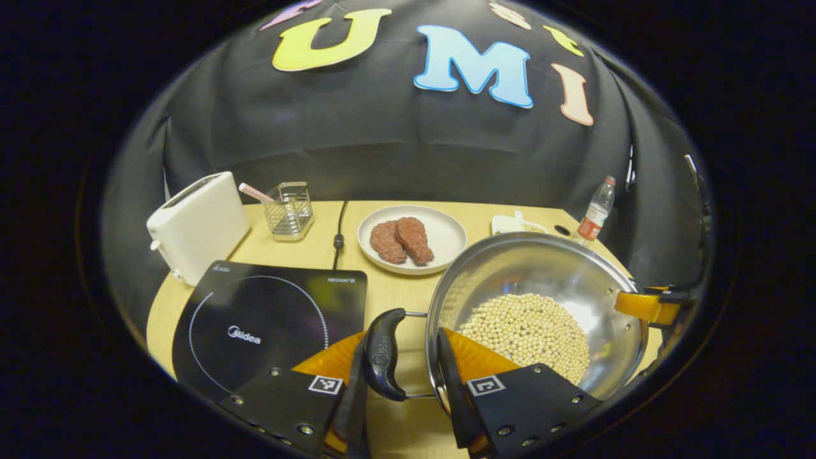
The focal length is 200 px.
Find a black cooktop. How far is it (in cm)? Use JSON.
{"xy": [268, 314], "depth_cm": 18.0}
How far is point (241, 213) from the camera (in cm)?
34.4
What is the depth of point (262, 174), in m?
0.455
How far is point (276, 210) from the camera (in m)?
0.336
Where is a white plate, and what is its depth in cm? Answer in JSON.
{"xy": [446, 233], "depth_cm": 41.4}
